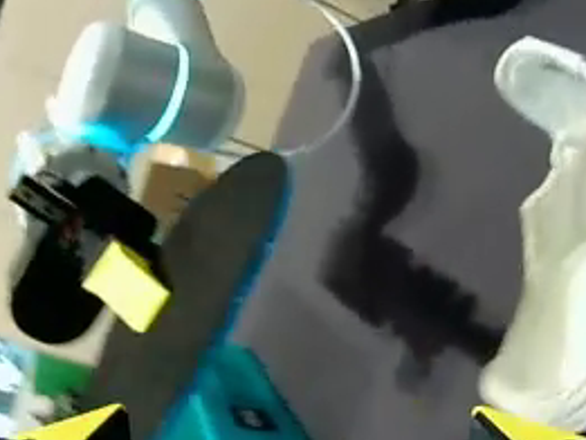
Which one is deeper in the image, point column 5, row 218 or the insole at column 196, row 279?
point column 5, row 218

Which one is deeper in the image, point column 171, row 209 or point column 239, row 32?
point column 239, row 32

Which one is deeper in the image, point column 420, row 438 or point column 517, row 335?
point column 420, row 438

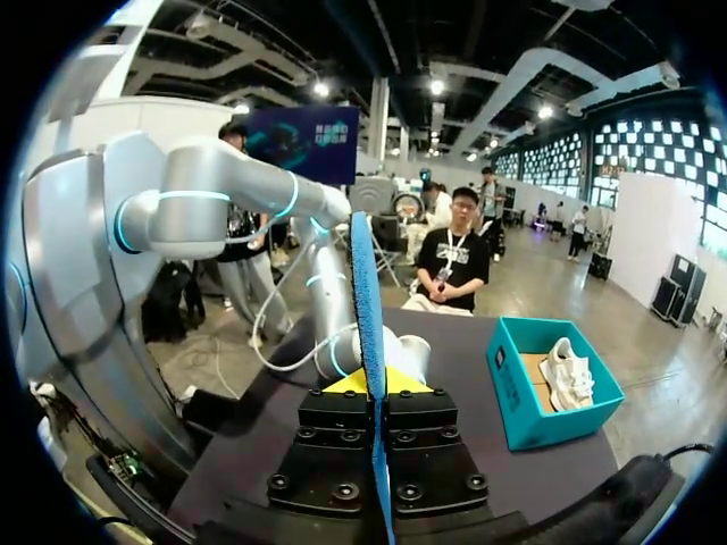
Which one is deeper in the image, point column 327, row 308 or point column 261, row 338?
point column 261, row 338

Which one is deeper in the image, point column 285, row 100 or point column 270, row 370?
point column 285, row 100

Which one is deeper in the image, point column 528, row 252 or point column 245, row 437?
point column 528, row 252

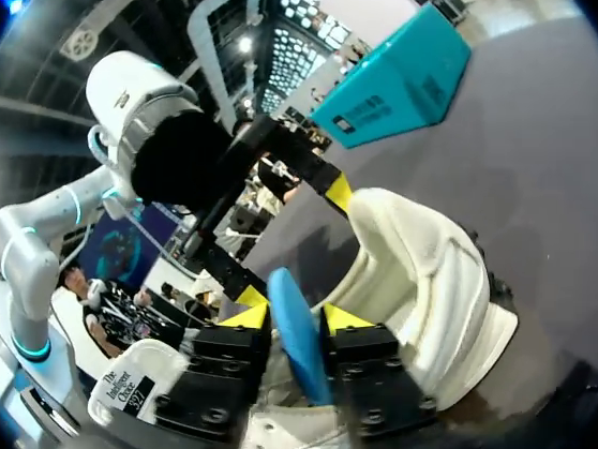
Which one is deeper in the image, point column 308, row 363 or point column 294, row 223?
point column 294, row 223

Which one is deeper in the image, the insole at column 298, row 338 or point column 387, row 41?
point column 387, row 41

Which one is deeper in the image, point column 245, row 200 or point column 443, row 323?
point column 245, row 200

